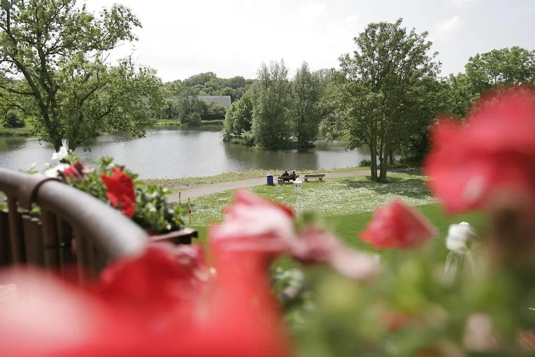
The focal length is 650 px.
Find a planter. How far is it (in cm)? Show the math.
Location: (176, 237)
Edge pixels: (151, 238), (198, 234)
Apparent size = sqrt((198 - 151)^2 + (238 - 234)^2) = 47 px
Real size ≈ 22.0 cm
Distance from the camera = focal length * real size / apparent size = 650 * 22.0 / 47 = 304.3 cm
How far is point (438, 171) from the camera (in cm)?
266.3
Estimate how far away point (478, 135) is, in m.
2.654
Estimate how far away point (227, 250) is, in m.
2.674
